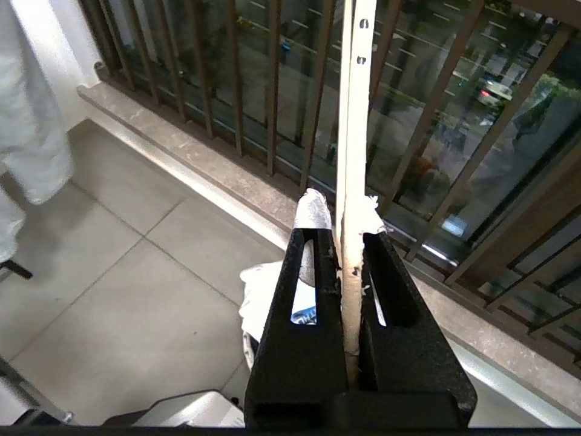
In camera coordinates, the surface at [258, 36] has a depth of 92.1 centimeters.
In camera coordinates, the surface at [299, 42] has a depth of 85.8 centimeters.
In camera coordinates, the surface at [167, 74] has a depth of 131.5 centimeters.
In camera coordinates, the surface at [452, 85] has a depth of 71.2 centimeters.
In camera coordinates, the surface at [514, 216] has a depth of 80.6 centimeters.
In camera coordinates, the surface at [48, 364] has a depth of 130.3 centimeters.
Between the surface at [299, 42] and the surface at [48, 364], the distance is 126.4 centimeters.
